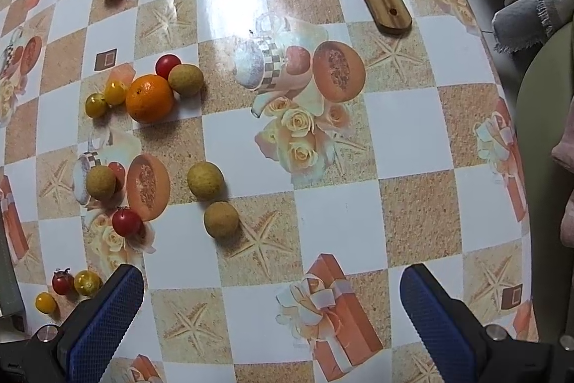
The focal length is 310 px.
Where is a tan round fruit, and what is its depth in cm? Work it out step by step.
Pixel: (221, 218)
Endpoints: (218, 202), (224, 237)
Size in pixels = √((224 − 218)² + (237 − 202)²) = 36 px
Physical size ≈ 2.5 cm
Depth = focal length × physical size ÷ size in pixels = 310 × 2.5 ÷ 36 = 21.5 cm
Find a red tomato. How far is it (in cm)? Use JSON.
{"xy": [168, 61], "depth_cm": 22.1}
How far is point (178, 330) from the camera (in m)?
0.22
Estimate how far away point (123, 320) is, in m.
0.09
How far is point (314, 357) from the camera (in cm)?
20.7
